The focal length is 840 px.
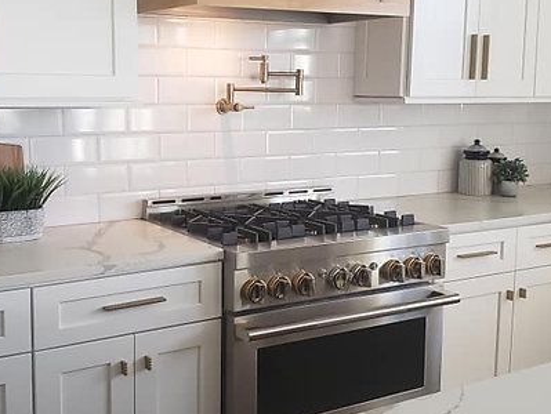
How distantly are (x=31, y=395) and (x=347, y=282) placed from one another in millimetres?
1049

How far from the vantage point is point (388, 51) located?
10.9 feet

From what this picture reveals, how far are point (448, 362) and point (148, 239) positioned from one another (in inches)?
50.5

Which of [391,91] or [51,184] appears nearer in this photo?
[51,184]

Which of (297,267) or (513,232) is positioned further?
(513,232)

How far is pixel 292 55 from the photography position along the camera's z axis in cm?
337

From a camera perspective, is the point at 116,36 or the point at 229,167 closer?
the point at 116,36

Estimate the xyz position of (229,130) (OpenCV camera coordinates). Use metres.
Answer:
(-0.18, -0.30, 3.27)

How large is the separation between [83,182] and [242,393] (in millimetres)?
951

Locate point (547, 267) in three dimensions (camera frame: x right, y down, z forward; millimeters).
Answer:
(1109, 244, 3498)

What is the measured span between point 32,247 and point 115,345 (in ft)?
1.39

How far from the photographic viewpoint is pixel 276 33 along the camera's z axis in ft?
10.9

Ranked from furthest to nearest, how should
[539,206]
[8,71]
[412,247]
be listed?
[539,206] → [412,247] → [8,71]

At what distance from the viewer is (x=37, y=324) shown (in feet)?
7.40

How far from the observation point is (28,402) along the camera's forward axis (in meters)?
2.27

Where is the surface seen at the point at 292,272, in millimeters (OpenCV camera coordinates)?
(51, 204, 2643)

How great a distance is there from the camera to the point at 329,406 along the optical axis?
2.78m

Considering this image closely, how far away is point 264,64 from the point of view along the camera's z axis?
10.7 ft

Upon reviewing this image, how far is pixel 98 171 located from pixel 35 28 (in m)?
0.68

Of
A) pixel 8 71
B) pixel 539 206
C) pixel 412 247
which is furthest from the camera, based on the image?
pixel 539 206

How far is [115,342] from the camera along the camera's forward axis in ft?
7.86

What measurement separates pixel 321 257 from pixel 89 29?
1.02 meters

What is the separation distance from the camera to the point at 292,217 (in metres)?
3.00
